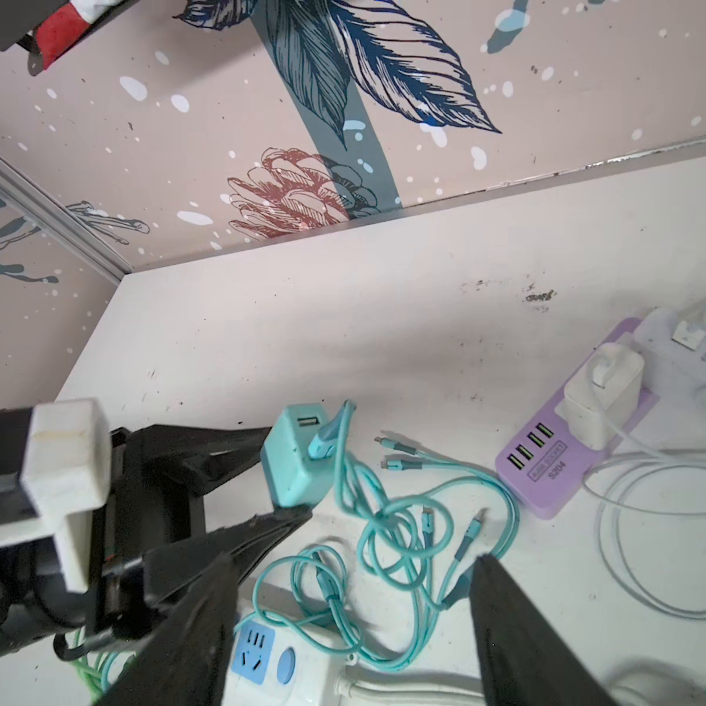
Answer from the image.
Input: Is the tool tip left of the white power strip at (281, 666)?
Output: Nope.
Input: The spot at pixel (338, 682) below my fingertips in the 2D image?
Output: Yep.
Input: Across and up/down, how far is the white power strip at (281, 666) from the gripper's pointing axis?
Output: Left 0.053 m, down 0.245 m.
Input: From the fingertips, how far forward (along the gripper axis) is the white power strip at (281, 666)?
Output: About 0.102 m.
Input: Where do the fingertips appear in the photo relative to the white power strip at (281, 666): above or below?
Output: Above.
